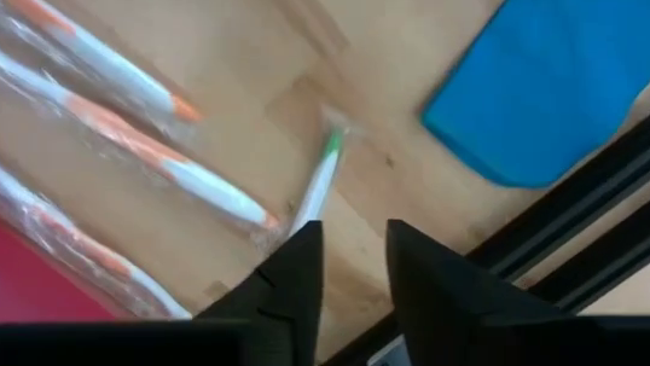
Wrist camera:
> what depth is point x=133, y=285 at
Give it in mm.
222
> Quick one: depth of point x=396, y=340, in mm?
235
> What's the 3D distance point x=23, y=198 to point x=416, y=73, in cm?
20.7
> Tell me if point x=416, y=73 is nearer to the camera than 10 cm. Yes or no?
No
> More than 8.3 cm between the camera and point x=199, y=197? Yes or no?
Yes
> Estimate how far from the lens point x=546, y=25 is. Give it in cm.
19.4
